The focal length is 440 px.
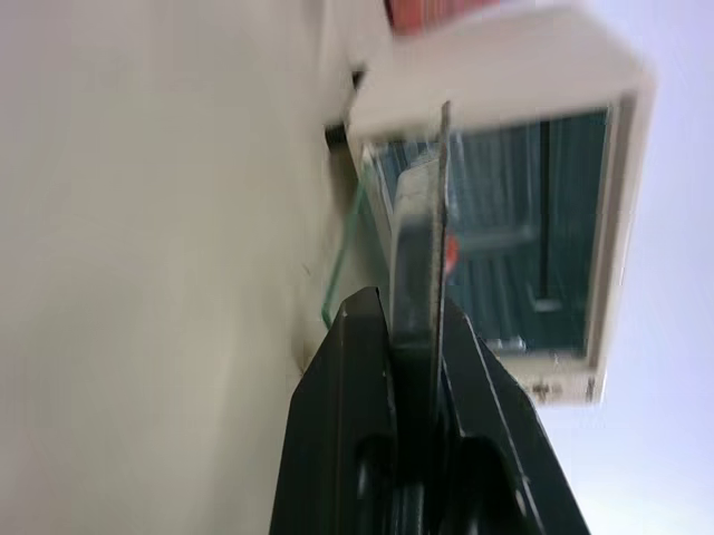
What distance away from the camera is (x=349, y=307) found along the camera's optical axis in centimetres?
7.8

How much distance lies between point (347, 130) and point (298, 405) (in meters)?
0.243

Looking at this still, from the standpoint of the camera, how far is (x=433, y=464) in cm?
6.1

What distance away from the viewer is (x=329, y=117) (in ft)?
0.972

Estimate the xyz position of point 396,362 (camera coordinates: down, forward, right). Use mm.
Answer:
(14, 66, 6)

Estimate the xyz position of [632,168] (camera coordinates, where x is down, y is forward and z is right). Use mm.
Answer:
(-63, 271, 173)

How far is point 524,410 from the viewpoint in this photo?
0.201ft

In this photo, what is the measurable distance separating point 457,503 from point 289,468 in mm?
23

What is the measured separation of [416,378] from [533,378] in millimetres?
416

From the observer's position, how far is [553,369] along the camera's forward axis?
0.424 m

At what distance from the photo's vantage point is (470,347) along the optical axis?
0.229ft

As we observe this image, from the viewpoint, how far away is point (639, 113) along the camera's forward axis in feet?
0.796

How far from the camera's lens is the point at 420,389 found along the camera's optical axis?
2.47 inches

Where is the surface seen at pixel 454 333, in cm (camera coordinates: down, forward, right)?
(1.1, 7.2, 1.6)

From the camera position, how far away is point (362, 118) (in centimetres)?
27.9
